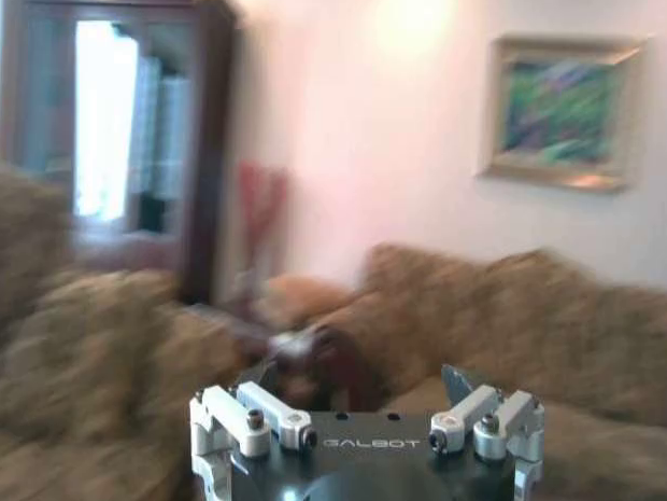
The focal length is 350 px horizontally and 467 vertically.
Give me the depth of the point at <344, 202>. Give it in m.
About 2.37 m from the camera.
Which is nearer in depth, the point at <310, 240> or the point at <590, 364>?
the point at <590, 364>
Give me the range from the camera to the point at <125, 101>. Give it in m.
That's 2.36 m.
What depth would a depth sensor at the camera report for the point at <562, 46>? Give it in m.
Its depth is about 2.03 m.
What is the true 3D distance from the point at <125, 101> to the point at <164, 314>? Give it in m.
About 1.80 m, straight-line.
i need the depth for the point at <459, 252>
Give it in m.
Somewhere near 2.17 m.
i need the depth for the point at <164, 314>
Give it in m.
Looks like 1.06 m.
